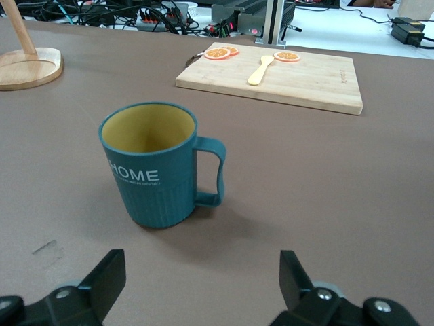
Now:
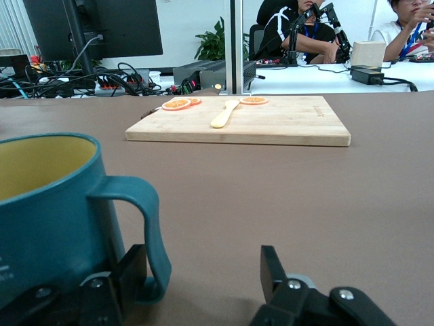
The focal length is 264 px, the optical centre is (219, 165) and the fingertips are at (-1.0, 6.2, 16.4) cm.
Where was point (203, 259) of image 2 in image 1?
[240, 187]
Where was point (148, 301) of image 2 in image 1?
[211, 205]
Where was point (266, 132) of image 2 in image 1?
[294, 94]
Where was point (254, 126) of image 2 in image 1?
[284, 87]
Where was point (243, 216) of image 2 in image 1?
[268, 163]
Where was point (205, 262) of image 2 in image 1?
[241, 189]
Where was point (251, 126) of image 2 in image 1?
[282, 87]
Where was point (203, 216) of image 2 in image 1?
[239, 159]
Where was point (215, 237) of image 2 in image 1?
[247, 174]
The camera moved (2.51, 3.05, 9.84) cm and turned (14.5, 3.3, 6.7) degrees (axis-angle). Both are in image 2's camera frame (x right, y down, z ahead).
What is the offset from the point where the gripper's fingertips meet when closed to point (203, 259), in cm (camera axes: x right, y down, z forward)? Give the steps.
In image 1: (240, 187)
Lens distortion: small
Without the rotation = (240, 187) rotated by (-14.5, -3.3, -6.7) degrees = (232, 255)
Parallax in x = 232 - 203 = 29 px
Pixels from centre = 232 - 219 = 13 px
Depth = (focal length · move right - pixels from centre · move ahead) / parallax = (264 · 2.51 - 13 · 9.84) / 29 = (662.64 - 127.92) / 29 = 534.72 / 29 = 18.4 cm
Right of the camera = (x - centre x) · depth / focal length = (203 - 219) · 18.4 / 264 = -1.1 cm
Down from the camera = (y - centre y) · depth / focal length = (259 - 165) · 18.4 / 264 = 6.6 cm
Offset = (right, down, depth) - fingertips = (-1.1, 6.6, 18.4) - (-1.0, 6.2, 16.4) = (-0.1, 0.4, 2.0) cm
Between the fingers? no
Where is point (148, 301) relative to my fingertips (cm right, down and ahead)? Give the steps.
In image 1: (211, 205)
Lens distortion: small
Without the rotation = (211, 205) rotated by (-14.5, -3.3, -6.7) degrees = (204, 279)
Parallax in x = 204 - 148 = 56 px
Pixels from centre = 204 - 219 = -15 px
Depth = (focal length · move right - pixels from centre · move ahead) / parallax = (264 · 2.51 - (-15) · 9.84) / 56 = (662.64 - (-147.6)) / 56 = 810.24 / 56 = 14.5 cm
Right of the camera = (x - centre x) · depth / focal length = (148 - 219) · 14.5 / 264 = -3.9 cm
Down from the camera = (y - centre y) · depth / focal length = (301 - 165) · 14.5 / 264 = 7.5 cm
Offset = (right, down, depth) - fingertips = (-3.9, 7.5, 14.5) - (-1.0, 6.2, 16.4) = (-2.9, 1.3, -1.9) cm
Between the fingers? maybe
